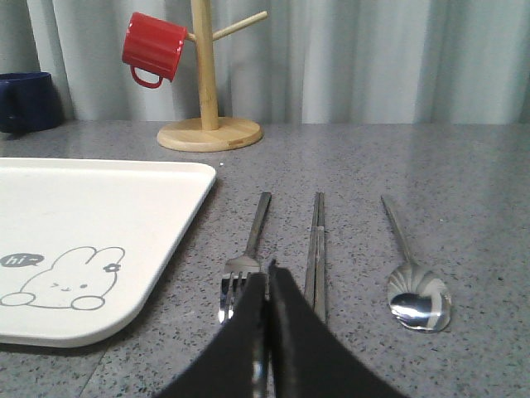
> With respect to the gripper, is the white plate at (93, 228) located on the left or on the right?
Left, as far as I can tell.
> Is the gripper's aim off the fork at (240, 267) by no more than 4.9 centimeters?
no
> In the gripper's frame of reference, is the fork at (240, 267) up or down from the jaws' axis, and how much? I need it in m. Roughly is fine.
For the arm to point straight at the fork at (240, 267), its up/down shift in the gripper's frame is 0.07 meters down.
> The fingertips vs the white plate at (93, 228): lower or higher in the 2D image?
In the 2D image, the fingertips appear lower than the white plate at (93, 228).
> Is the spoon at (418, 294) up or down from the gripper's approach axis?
To aim directly at the spoon at (418, 294), the end effector must shift, in its own frame, down.
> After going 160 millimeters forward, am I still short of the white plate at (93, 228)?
yes
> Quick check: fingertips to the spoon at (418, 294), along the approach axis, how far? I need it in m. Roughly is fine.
Still 0.12 meters.
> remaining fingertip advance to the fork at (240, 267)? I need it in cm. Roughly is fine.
About 13 centimeters along the axis.
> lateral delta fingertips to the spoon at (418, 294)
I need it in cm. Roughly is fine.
Close to 9 centimeters to the right.
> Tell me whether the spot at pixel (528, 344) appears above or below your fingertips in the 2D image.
In the 2D image, the spot at pixel (528, 344) is below the fingertips.
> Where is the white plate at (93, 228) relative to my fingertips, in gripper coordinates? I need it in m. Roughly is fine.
Move the gripper 0.15 meters to the left, 0.08 meters down and 0.21 meters forward.
